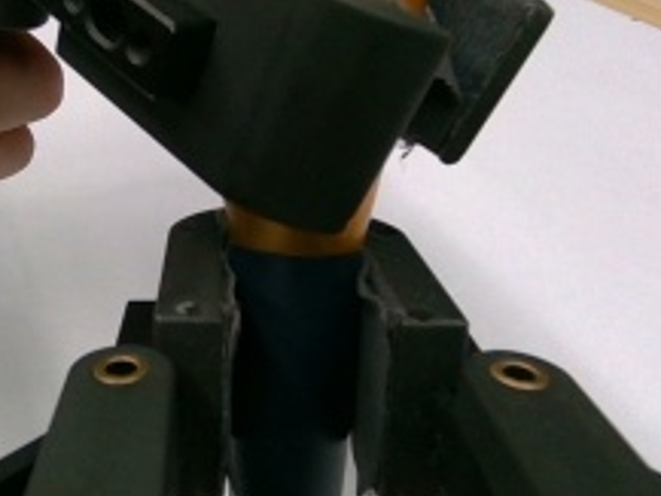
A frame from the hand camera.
Of the point at 565,174 and the black handle seen at 287,384, the one farther from the camera is the point at 565,174.
The distance between the lens and the point at 293,394 is 8.1 cm.
Seen from the camera, the point at 53,333 lies at a depth of 22.3 cm.
From the lens, the point at 403,454 is about 7.6 cm away.
